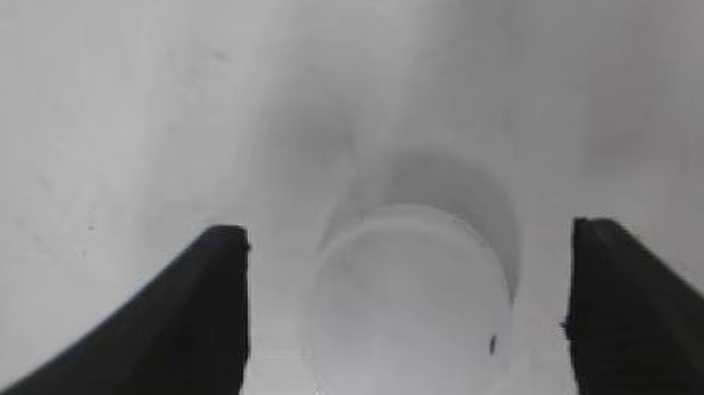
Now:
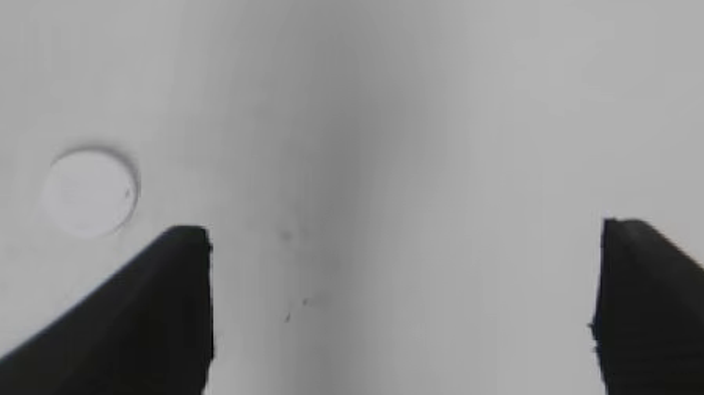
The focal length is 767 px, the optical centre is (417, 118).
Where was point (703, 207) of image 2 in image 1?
out of view
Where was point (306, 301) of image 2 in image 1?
out of view
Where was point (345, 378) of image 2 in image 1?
out of view
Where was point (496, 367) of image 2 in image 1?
out of view
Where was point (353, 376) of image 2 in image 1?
out of view
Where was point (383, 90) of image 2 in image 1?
out of view
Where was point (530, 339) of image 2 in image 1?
out of view
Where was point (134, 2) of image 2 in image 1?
out of view
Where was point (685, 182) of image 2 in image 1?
out of view
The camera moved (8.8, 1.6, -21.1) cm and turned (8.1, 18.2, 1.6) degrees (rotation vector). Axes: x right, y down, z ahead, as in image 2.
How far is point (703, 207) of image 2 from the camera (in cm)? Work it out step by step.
Same point in image 1: out of view, so can't triangulate
Depth by eye ≈ 40.1 cm
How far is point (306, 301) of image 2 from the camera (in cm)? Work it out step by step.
Same point in image 1: out of view, so can't triangulate
Depth by eye ≈ 35.1 cm
